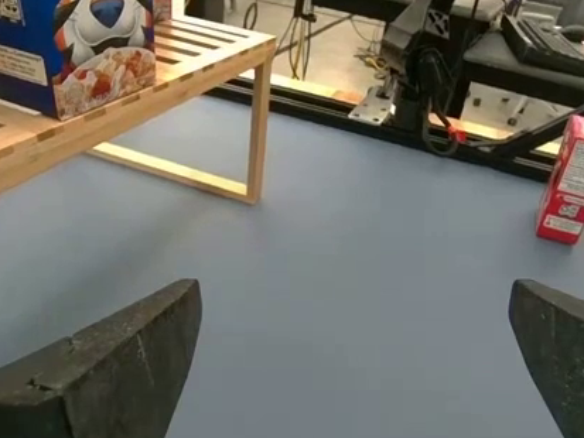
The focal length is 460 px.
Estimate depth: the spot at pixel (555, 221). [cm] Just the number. 48.1
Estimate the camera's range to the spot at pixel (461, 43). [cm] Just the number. 96.0
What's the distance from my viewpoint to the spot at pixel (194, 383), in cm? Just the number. 30.2
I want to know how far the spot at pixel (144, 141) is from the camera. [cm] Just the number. 57.7
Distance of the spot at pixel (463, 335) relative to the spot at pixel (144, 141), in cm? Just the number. 42.9
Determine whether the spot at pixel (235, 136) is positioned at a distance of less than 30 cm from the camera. No.
